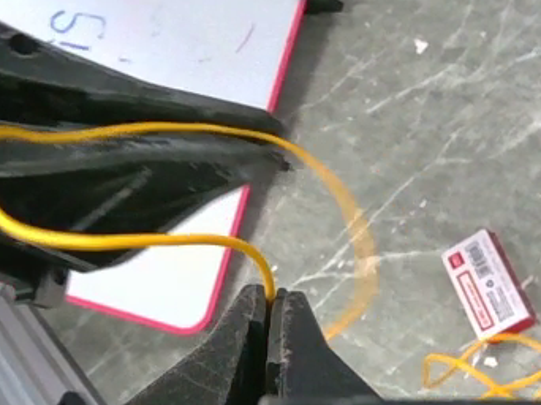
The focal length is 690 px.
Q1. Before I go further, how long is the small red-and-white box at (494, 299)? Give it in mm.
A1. My estimate is 69 mm.

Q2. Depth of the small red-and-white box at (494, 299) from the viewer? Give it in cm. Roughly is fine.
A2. 46 cm, roughly.

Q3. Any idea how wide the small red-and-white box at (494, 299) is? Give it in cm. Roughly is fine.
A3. 4 cm or so.

